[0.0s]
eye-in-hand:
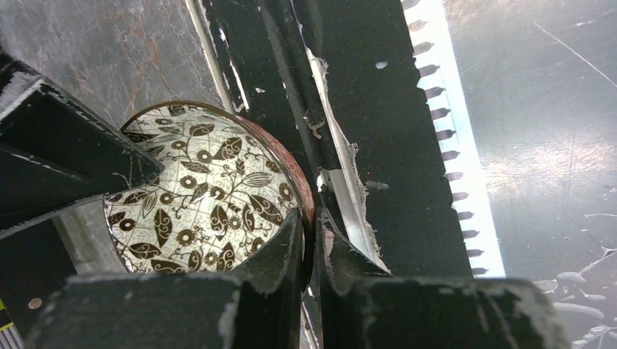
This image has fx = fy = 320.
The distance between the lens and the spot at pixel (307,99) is 179mm.
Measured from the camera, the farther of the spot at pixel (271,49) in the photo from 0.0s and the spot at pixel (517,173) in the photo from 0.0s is the spot at pixel (271,49) in the photo from 0.0s.
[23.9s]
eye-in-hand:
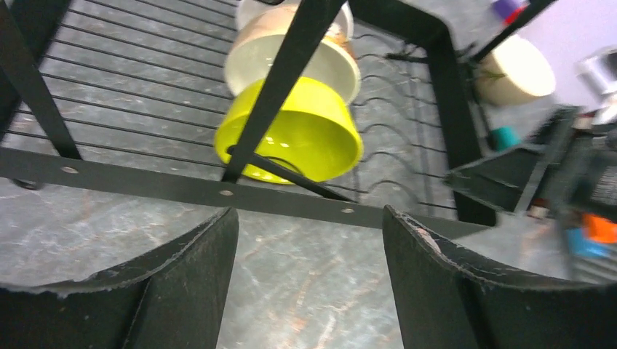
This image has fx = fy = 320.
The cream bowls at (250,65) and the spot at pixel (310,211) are 130mm apart.
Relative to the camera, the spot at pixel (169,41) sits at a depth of 321mm.
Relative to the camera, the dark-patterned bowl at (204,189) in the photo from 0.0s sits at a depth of 189mm.
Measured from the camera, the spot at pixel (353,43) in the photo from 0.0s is 159mm away.
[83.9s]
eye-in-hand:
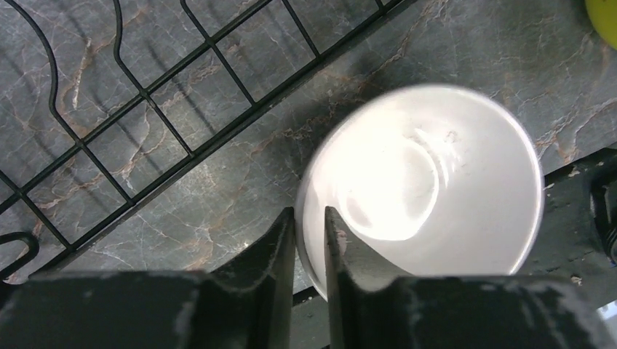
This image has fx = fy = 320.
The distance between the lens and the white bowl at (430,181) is 166mm.
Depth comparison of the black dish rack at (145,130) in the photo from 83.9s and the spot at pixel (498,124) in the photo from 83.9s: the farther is the black dish rack at (145,130) in the photo from 83.9s.
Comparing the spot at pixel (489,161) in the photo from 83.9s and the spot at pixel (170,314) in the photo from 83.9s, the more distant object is the spot at pixel (489,161) in the photo from 83.9s.
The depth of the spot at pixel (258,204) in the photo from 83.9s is 177mm.
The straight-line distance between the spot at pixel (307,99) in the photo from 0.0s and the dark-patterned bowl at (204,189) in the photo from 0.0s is 82mm.
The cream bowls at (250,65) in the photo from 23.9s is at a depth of 255mm.
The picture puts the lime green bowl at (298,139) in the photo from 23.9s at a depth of 283mm.
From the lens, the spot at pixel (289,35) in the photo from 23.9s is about 107mm away.
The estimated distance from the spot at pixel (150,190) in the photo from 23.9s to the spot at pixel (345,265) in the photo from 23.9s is 180mm.
